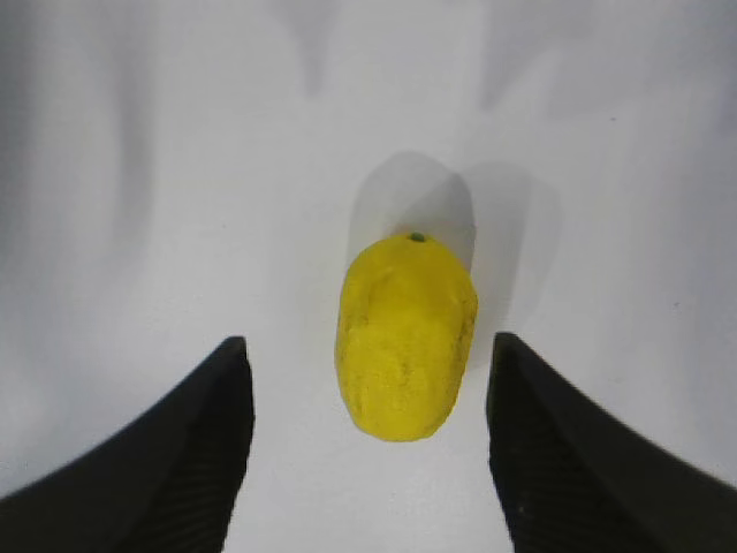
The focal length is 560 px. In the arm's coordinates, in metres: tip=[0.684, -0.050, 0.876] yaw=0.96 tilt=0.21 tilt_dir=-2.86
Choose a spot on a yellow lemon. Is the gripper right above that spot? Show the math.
Yellow lemon: at (408, 298)
Spot straight below the gripper: (388, 300)
Gap right in the picture ≈ 0.006 m
Gap up in the picture ≈ 0.000 m
Picture right, in the arm's axes = (cos(yaw), sin(yaw)) = (cos(0.96), sin(0.96)) = (0.574, 0.819)
Picture up, in the arm's axes = (-sin(yaw), cos(yaw)) = (-0.819, 0.574)
Move = gap right × picture right + gap up × picture up = 0.006 × (0.574, 0.819) + 0.000 × (-0.819, 0.574) = (0.003, 0.005) m
Goal = tip + move = (0.684, -0.050) + (0.003, 0.005) = (0.687, -0.045) m
Length of the move = √(0.003² + 0.005²) = 0.006 m
Lined up (within 0.02 m)? 0.006 < 0.02, so yes
